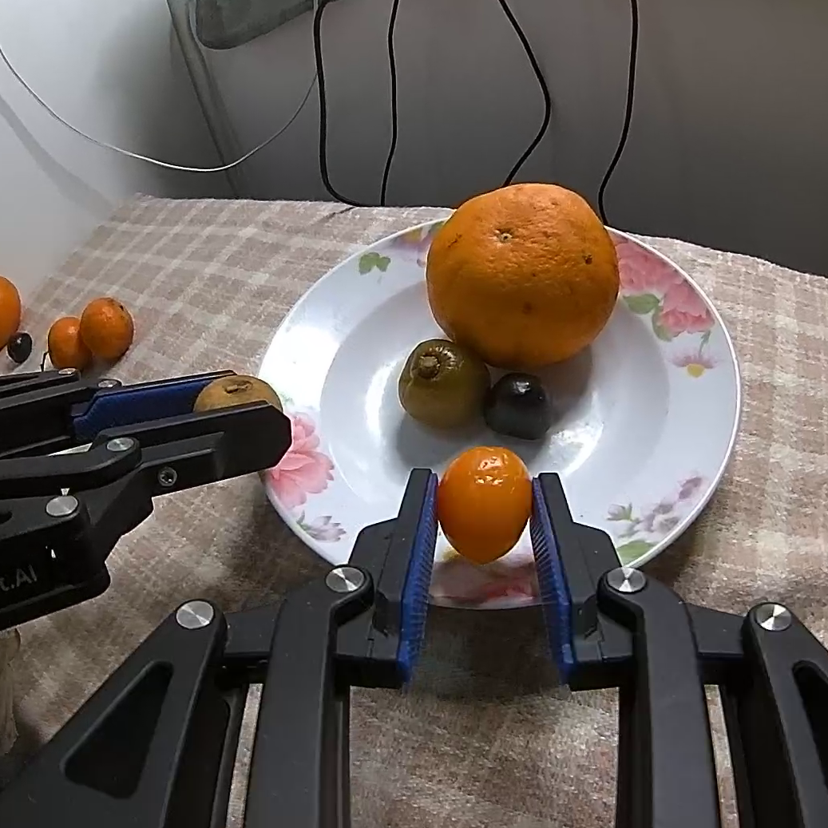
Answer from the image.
white floral plate (x, y)	(633, 433)
pixel of the small kumquat	(484, 515)
pixel of the dark round fruit	(516, 403)
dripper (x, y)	Dripper not visible.
